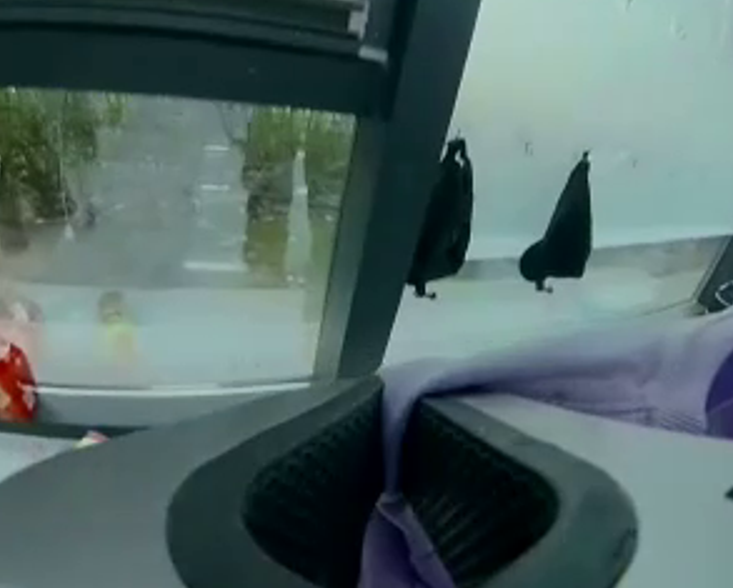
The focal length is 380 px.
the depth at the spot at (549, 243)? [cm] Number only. 69.8
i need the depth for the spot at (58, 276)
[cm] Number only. 49.8
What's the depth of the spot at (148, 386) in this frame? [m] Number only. 0.693
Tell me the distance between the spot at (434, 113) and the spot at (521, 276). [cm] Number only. 54.8
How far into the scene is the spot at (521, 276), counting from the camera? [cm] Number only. 82.8
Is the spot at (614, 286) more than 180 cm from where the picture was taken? no
